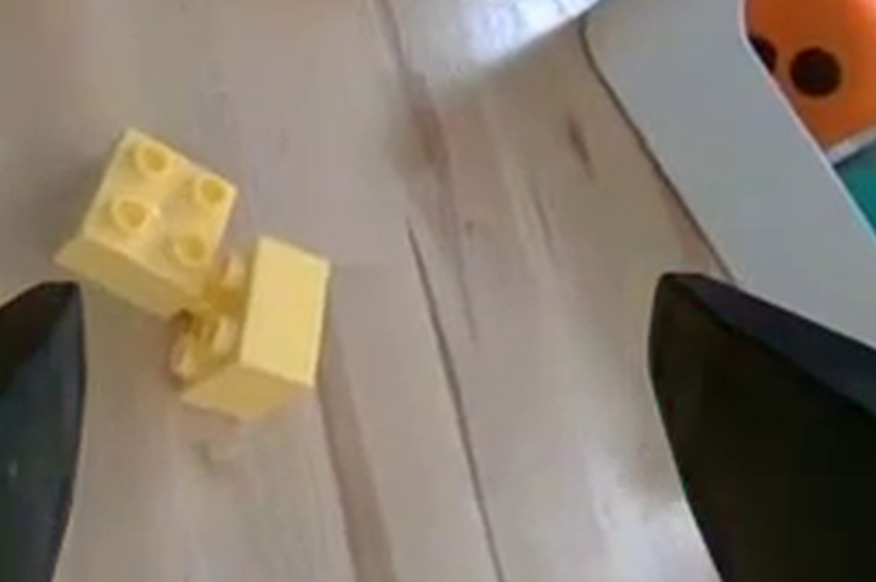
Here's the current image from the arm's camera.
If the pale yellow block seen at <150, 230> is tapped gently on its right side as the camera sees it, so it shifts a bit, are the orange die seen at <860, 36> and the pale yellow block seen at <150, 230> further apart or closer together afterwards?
further apart
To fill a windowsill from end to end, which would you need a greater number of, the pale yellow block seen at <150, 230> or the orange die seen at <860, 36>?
the pale yellow block
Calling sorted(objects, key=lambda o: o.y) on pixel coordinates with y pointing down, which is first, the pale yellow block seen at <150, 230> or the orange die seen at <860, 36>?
the orange die
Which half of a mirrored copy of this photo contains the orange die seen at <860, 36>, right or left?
left
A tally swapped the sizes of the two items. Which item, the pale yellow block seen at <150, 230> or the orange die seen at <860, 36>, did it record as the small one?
the orange die
